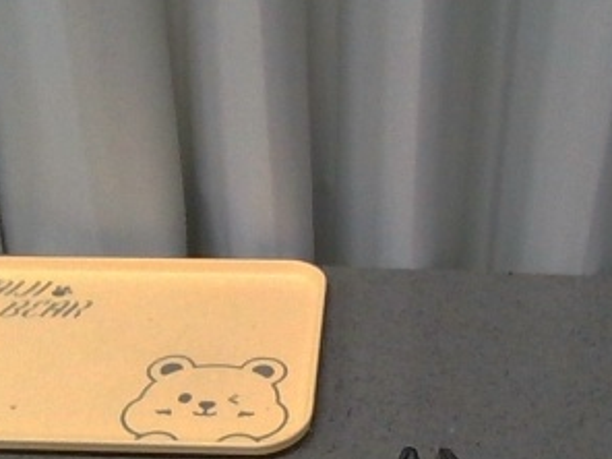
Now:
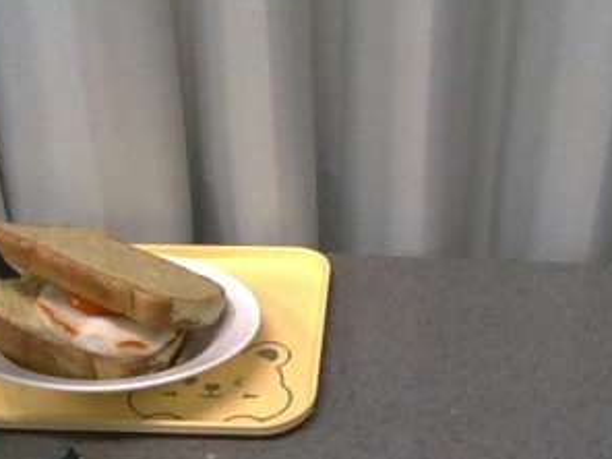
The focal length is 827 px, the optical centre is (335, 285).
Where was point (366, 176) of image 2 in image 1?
[363, 189]
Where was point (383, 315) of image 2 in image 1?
[380, 329]
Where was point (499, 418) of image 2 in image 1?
[498, 436]
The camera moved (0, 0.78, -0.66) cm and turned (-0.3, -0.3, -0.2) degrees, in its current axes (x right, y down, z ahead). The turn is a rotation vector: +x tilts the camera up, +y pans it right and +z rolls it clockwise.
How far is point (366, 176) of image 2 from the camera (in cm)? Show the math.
Same point in image 1: (363, 189)
Lens distortion: small
Corrected for the turn = (363, 189) rotated by (0.3, 0.3, 0.2) degrees = (368, 185)
Parallax in y = 185 - 176 = 9 px, too small to triangulate
Estimated depth ≈ 71.6 cm
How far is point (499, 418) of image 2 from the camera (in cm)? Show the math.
Same point in image 1: (498, 436)
Lens distortion: small
Corrected for the turn = (498, 436) rotated by (0.3, 0.3, 0.2) degrees = (502, 432)
Parallax in y = 432 - 418 = 14 px
Pixels from centre = 432 - 285 = 147 px
Depth = (focal length × move down - pixels from centre × move ahead) / parallax = (827 × 0.78 - 147 × (-0.66)) / 14 = (645.06 - (-97.02)) / 14 = 742.08 / 14 = 53.0 cm
